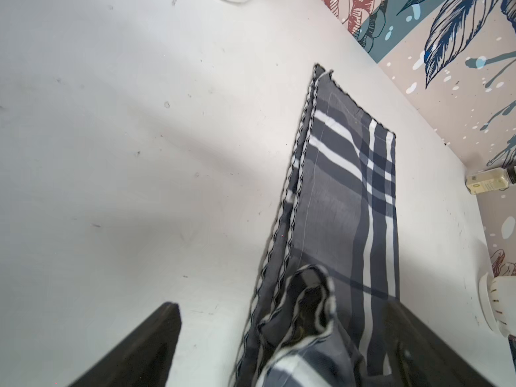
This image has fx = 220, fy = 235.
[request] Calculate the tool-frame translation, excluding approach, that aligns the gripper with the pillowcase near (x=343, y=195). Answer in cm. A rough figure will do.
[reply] 8 centimetres to the right, 6 centimetres down
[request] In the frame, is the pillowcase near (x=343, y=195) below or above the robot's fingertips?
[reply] above
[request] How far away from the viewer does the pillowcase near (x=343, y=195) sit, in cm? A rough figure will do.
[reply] 29 centimetres
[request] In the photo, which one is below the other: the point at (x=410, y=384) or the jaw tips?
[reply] the point at (x=410, y=384)
